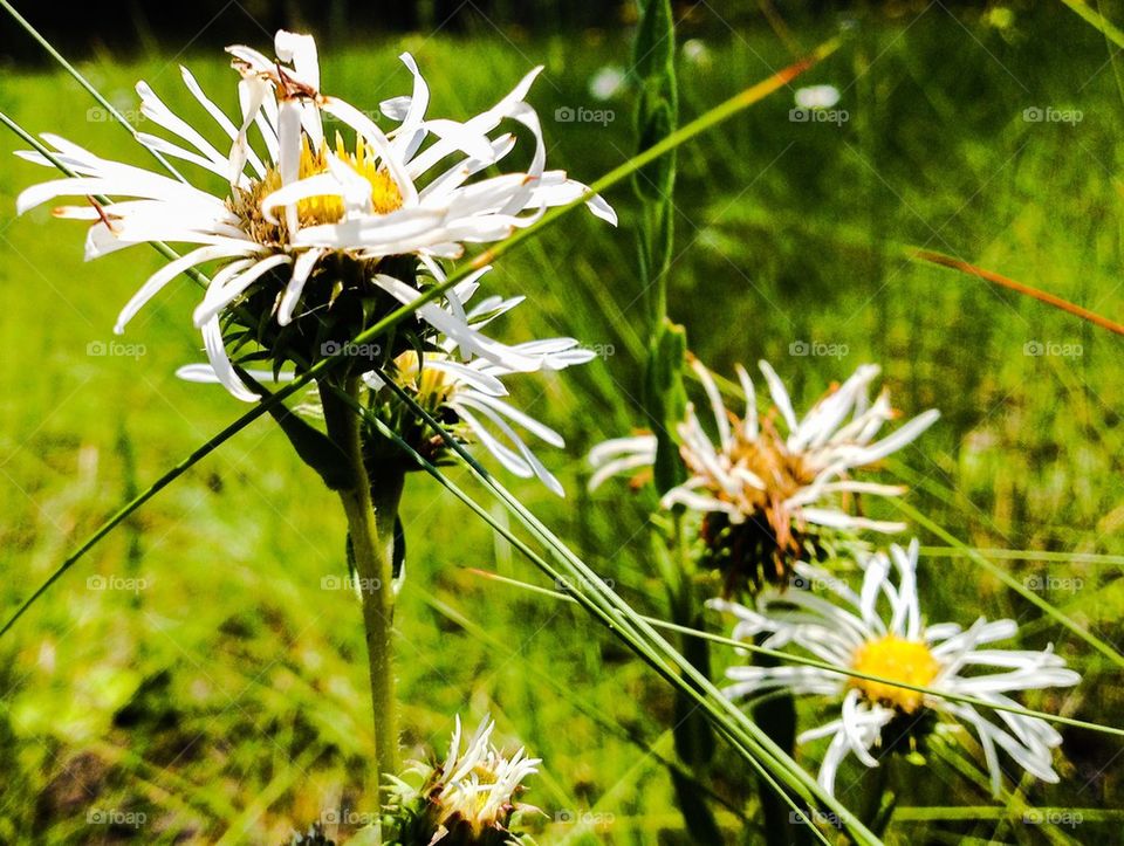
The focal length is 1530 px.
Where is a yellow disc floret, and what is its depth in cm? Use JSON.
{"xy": [317, 203], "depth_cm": 12.8}
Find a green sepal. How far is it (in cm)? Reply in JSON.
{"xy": [308, 441], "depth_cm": 12.5}
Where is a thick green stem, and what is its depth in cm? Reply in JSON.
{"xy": [370, 565], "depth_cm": 12.7}
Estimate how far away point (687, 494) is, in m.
0.167
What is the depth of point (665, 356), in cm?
16.0
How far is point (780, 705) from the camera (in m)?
0.155
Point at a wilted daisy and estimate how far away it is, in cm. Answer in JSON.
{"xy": [308, 204], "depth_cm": 12.8}
